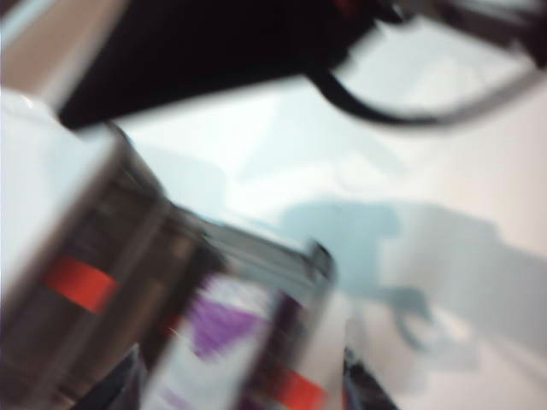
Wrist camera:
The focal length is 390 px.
| farther-by the spot at pixel (361, 220) vs the spot at pixel (15, 137) (cm) | 13.1 |
| farther-by the spot at pixel (401, 170) vs the spot at pixel (362, 360) (cm) | 5.8 |
| farther-by the spot at pixel (405, 98) vs the spot at pixel (484, 304) (cm) | 8.5 |
